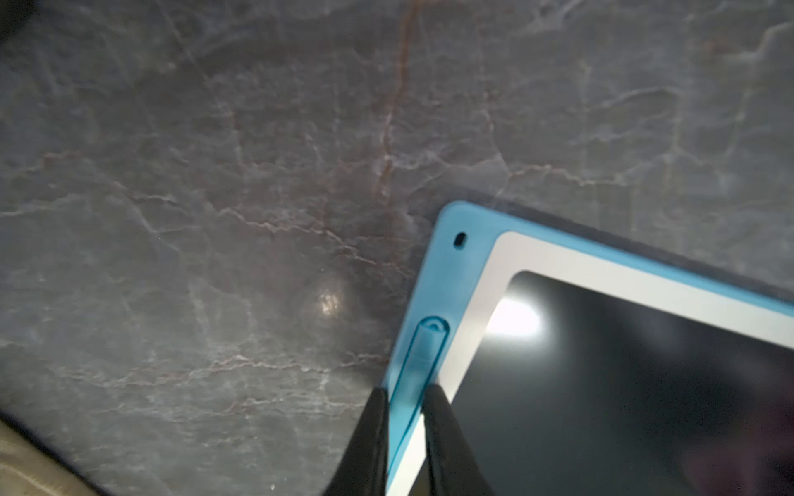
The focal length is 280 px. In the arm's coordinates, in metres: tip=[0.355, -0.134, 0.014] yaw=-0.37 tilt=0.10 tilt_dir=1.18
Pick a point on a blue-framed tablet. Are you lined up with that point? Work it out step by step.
Blue-framed tablet: at (610, 367)
Spot straight below the gripper: (398, 401)
Offset right in the image ≈ 0.067 m
Offset up in the image ≈ 0.016 m
Image right, in the arm's axes = (cos(yaw), sin(yaw)) = (cos(-0.37), sin(-0.37)) = (0.932, -0.362)
Image up, in the arm's axes = (-sin(yaw), cos(yaw)) = (0.362, 0.932)
Move = offset right × image right + offset up × image up = 0.067 × (0.932, -0.362) + 0.016 × (0.362, 0.932) = (0.068, -0.009) m
Goal = tip + move = (0.355, -0.134) + (0.068, -0.009) = (0.423, -0.143) m
Distance to move = √(0.068² + (-0.009)²) = 0.069 m
Lined up (within 0.02 m)? 0.069 ≥ 0.02, so no
